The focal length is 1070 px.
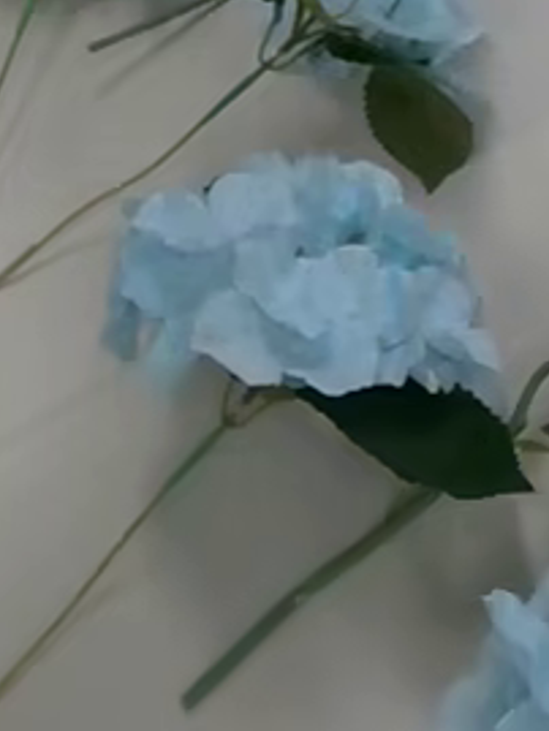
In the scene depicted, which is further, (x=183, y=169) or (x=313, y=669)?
(x=183, y=169)

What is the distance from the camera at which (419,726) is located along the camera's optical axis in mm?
396

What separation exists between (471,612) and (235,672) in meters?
0.10

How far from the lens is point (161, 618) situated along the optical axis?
464 mm

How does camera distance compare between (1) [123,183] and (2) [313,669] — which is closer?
(2) [313,669]

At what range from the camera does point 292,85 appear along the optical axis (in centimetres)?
55.7

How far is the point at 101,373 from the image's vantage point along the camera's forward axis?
53.4 centimetres

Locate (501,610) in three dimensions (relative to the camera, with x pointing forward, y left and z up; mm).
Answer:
(322, -67, -71)

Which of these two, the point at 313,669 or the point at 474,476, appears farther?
the point at 313,669

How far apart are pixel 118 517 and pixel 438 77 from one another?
25.0 centimetres

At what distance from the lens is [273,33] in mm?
575

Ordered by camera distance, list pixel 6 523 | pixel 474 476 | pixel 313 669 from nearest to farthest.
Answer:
1. pixel 474 476
2. pixel 313 669
3. pixel 6 523

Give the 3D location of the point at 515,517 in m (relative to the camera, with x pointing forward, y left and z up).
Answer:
(0.408, -0.091, -0.057)

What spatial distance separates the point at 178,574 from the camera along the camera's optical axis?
0.47m

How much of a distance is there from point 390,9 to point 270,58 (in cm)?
13.3

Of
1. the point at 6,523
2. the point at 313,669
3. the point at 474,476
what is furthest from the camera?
the point at 6,523

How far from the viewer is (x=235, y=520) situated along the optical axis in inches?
18.34

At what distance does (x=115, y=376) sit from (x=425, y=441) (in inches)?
8.07

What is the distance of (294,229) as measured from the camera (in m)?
0.40

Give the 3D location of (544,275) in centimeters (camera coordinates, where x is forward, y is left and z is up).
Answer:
(44.1, -11.4, 3.7)

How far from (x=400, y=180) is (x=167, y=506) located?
180 millimetres

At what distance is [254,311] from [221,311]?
11mm

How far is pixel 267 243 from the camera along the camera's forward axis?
38.4 centimetres
